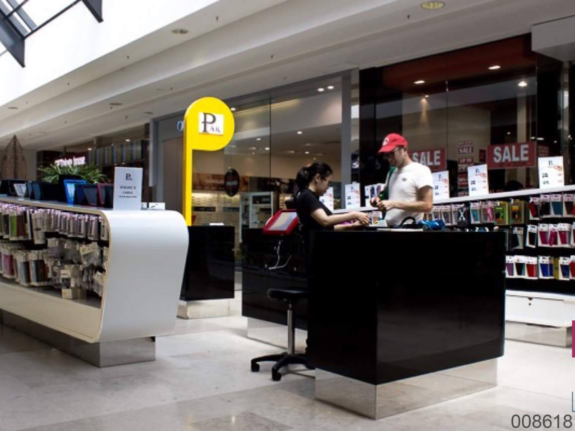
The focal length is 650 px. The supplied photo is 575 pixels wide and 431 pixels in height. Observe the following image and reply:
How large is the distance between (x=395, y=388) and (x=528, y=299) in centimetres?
274

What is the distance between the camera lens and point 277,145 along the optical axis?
11.8 m

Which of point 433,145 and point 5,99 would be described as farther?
point 5,99

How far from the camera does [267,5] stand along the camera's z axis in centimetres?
830

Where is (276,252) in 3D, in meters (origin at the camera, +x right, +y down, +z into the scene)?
(-0.10, 0.32, 5.72)

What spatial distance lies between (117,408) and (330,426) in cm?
124

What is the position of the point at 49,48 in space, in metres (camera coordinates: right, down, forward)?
(-4.87, -3.41, 13.14)

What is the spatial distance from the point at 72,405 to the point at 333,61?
6.92 m

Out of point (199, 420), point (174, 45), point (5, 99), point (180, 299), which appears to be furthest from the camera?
point (5, 99)

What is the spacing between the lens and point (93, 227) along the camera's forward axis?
4777 millimetres

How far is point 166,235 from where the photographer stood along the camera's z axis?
15.2ft

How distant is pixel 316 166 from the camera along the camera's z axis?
15.7 feet

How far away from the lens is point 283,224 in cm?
554

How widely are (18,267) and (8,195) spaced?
3.09 ft

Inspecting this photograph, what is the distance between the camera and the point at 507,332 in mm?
6019

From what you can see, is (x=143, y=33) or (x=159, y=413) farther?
(x=143, y=33)

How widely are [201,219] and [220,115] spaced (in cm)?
473

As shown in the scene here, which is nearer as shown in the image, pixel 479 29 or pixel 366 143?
pixel 479 29

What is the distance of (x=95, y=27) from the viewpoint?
442 inches

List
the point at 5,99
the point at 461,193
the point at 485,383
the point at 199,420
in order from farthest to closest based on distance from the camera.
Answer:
the point at 5,99 > the point at 461,193 > the point at 485,383 > the point at 199,420

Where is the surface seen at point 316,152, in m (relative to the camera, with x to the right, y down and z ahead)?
(0.48, -1.06, 10.89)

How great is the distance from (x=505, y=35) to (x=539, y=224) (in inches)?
121

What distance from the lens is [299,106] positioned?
11197 mm
